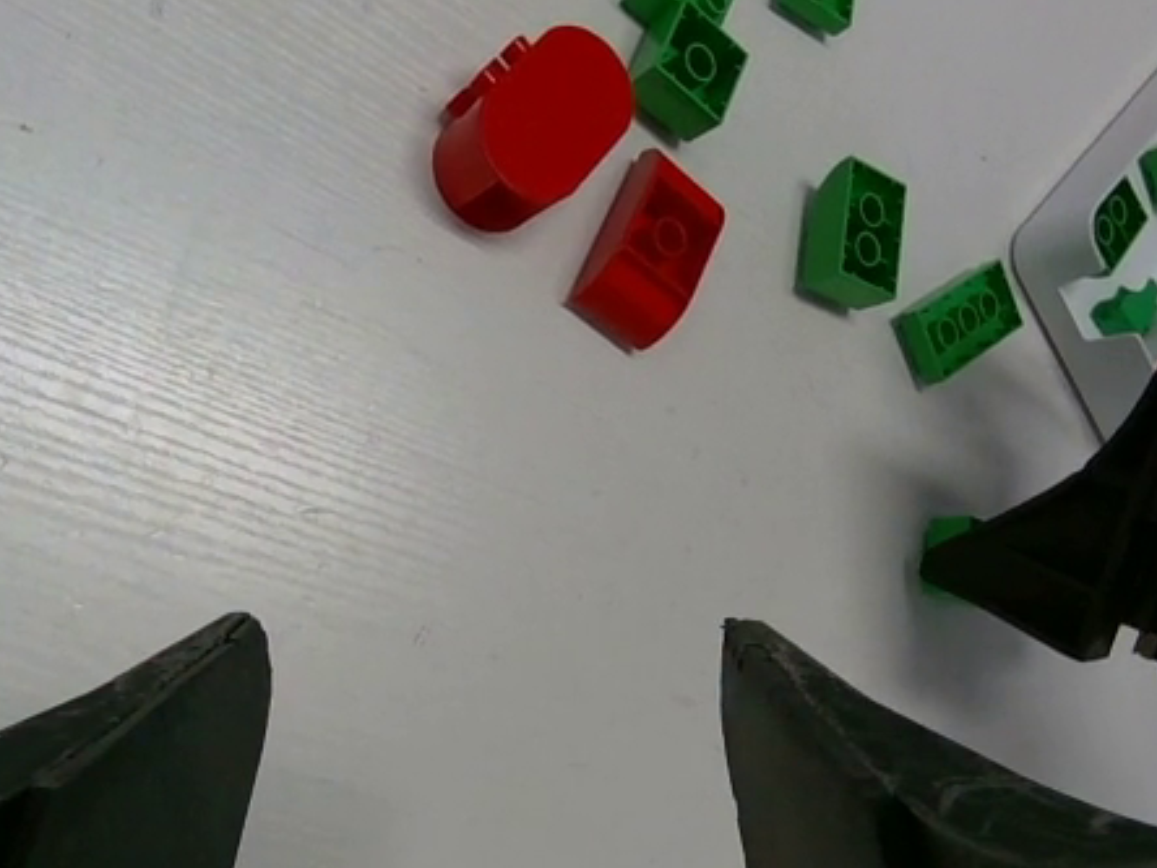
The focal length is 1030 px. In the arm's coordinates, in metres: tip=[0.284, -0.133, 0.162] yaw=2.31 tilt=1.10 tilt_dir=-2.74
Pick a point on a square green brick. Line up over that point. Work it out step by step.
Square green brick: pixel (856, 215)
Going straight down, the gripper lands at: (208, 638)
Gap right in the picture ≈ 0.225 m
Gap up in the picture ≈ 0.159 m
Picture right, in the arm's axes = (cos(yaw), sin(yaw)) = (cos(2.31), sin(2.31)) = (-0.674, 0.739)
Picture up, in the arm's axes = (-sin(yaw), cos(yaw)) = (-0.739, -0.674)
Move = gap right * picture right + gap up * picture up = 0.225 * (-0.674, 0.739) + 0.159 * (-0.739, -0.674) = (-0.269, 0.059) m
Goal = tip + move = (0.284, -0.133) + (-0.269, 0.059) = (0.015, -0.074) m
Length of the move = sqrt((-0.269)^2 + 0.059^2) = 0.275 m
Already lined up (within 0.02 m)? 0.275 >= 0.02, so no
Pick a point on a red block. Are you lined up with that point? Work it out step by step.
Red block: pixel (642, 269)
Going straight down, the gripper lands at: (208, 638)
Gap right in the picture ≈ 0.125 m
Gap up in the picture ≈ 0.119 m
Picture right, in the arm's axes = (cos(yaw), sin(yaw)) = (cos(2.31), sin(2.31)) = (-0.674, 0.739)
Picture up, in the arm's axes = (-sin(yaw), cos(yaw)) = (-0.739, -0.674)
Move = gap right * picture right + gap up * picture up = 0.125 * (-0.674, 0.739) + 0.119 * (-0.739, -0.674) = (-0.172, 0.012) m
Goal = tip + move = (0.284, -0.133) + (-0.172, 0.012) = (0.112, -0.121) m
Length of the move = sqrt((-0.172)^2 + 0.012^2) = 0.172 m
Lined up (within 0.02 m)? 0.172 >= 0.02, so no
